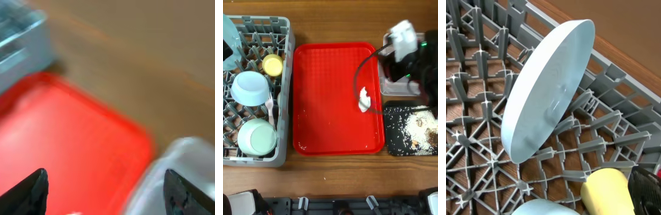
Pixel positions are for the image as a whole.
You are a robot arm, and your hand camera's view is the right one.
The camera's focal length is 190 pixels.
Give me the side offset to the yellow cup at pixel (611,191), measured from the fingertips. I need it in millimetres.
Best guess: 97 mm right.

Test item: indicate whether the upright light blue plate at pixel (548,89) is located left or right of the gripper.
Confirmed: right.

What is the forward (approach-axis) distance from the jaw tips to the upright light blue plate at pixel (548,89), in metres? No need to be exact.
0.19 m.

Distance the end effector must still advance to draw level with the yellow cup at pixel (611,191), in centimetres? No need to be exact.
That'd be 10 cm.

